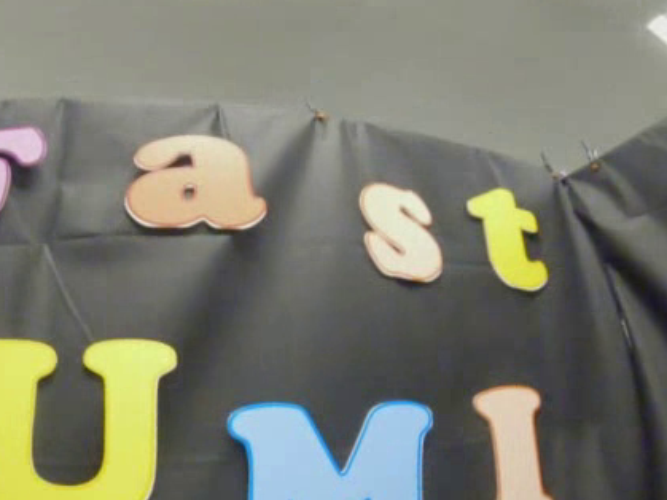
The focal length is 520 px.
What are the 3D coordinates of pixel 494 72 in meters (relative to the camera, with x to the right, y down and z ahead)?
(0.859, -1.030, 2.313)

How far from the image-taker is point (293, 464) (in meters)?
0.72

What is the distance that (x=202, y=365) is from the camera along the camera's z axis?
75.0 centimetres

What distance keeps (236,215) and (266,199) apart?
0.292 ft

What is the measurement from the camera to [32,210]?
2.588 ft

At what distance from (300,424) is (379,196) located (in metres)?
0.57

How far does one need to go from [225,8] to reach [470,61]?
3.652 ft

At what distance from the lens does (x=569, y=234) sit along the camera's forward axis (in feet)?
4.29

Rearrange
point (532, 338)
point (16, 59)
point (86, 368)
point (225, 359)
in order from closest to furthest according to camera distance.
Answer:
point (86, 368) < point (225, 359) < point (532, 338) < point (16, 59)

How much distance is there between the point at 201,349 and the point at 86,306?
0.656 feet

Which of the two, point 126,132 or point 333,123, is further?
point 333,123

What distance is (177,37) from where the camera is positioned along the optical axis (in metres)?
2.05

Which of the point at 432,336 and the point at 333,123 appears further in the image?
the point at 333,123

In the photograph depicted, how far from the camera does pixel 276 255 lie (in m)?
0.91

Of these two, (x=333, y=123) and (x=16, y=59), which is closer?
(x=333, y=123)

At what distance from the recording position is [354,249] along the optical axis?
1.00 metres

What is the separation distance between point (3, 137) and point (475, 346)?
103.8 cm

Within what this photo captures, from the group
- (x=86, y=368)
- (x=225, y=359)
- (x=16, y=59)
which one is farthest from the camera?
(x=16, y=59)

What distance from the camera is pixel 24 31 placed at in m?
1.80

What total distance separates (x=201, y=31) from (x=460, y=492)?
214.4 cm

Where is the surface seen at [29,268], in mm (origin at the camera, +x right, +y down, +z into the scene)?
(-486, 13, 724)

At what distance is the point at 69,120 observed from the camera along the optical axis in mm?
933

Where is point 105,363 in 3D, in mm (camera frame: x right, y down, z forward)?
(-335, 186, 678)
